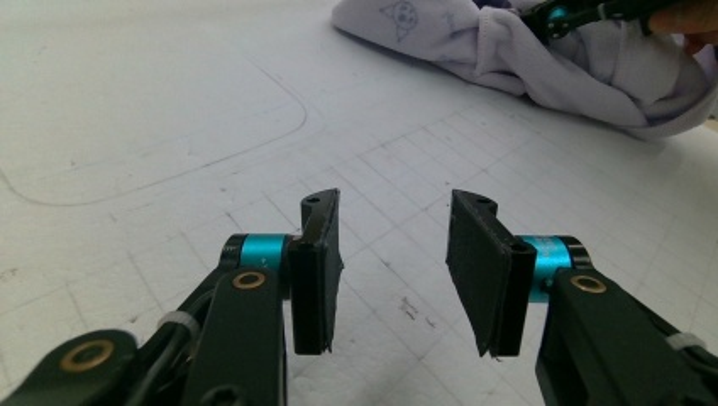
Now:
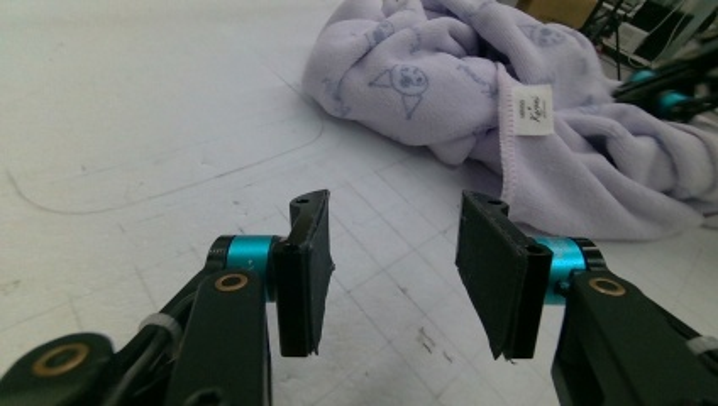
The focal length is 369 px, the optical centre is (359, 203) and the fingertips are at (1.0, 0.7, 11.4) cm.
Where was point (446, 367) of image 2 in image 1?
[428, 332]
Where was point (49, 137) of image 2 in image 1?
[38, 136]
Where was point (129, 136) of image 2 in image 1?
[116, 131]
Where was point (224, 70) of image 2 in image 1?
[207, 65]
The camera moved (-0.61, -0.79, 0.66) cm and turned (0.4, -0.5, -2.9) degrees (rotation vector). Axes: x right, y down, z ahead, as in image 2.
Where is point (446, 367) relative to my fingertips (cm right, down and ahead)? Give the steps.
Match in image 1: (428, 332)
Lens distortion: small
With the camera's turn undone = (428, 332) rotated by (-0.4, 0.5, 2.9) degrees = (425, 339)
Parallax in y = 339 − 367 = -28 px
Pixels from centre = 339 − 203 = 136 px
Depth = (focal length × move down − pixels from centre × move ahead) ÷ parallax = (369 × (-0.79) − 136 × 0.66) ÷ (-28) = (-291.51 − 89.76) ÷ (-28) = -381.27 ÷ (-28) = 13.6 cm
Right of the camera = (x − centre x) × depth ÷ focal length = (446 − 359) × 13.6 ÷ 369 = 3.2 cm
Down from the camera = (y − centre y) × depth ÷ focal length = (367 − 203) × 13.6 ÷ 369 = 6.0 cm
Offset = (right, down, depth) − fingertips = (3.2, 6.0, 13.6) − (1.0, 0.7, 11.4) = (2.2, 5.3, 2.2) cm
Would the fingertips close on that exact spot? no
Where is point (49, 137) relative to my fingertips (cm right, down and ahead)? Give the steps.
Match in image 1: (38, 136)
Lens distortion: small
With the camera's turn undone = (38, 136) rotated by (-0.4, 0.5, 2.9) degrees = (48, 123)
Parallax in y = 123 − 137 = -14 px
Pixels from centre = 123 − 203 = -80 px
Depth = (focal length × move down − pixels from centre × move ahead) ÷ parallax = (369 × (-0.79) − (-80) × 0.66) ÷ (-14) = (-291.51 − (-52.8)) ÷ (-14) = -238.71 ÷ (-14) = 17.1 cm
Right of the camera = (x − centre x) × depth ÷ focal length = (49 − 359) × 17.1 ÷ 369 = -14.4 cm
Down from the camera = (y − centre y) × depth ÷ focal length = (137 − 203) × 17.1 ÷ 369 = -3.1 cm
Offset = (right, down, depth) − fingertips = (-14.4, -3.1, 17.1) − (1.0, 0.7, 11.4) = (-15.4, -3.8, 5.7) cm
Would the fingertips close on that exact spot? no
